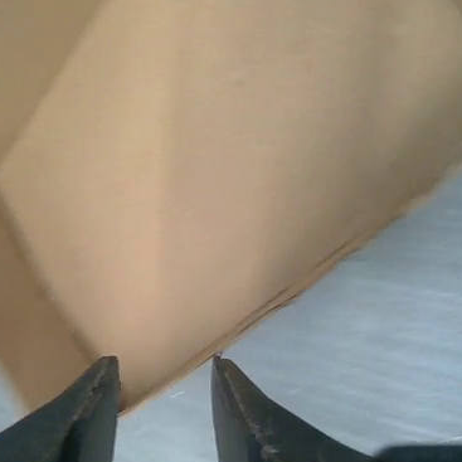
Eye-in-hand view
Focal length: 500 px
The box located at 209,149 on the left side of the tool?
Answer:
no
